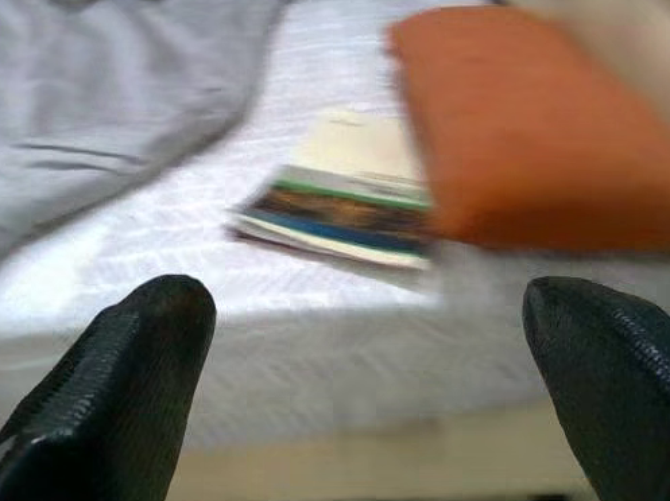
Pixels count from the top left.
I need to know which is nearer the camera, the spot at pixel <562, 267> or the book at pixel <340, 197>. It looks like the spot at pixel <562, 267> is nearer.
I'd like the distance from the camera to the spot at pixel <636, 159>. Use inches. I'd estimate 17 inches.
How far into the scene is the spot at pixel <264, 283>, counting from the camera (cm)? Maybe 52 centimetres.
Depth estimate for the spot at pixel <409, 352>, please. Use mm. Roughly 523 millimetres from the viewpoint.
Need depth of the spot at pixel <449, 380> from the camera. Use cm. 55 centimetres, roughly.
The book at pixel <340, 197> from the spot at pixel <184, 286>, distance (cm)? Around 50 centimetres.
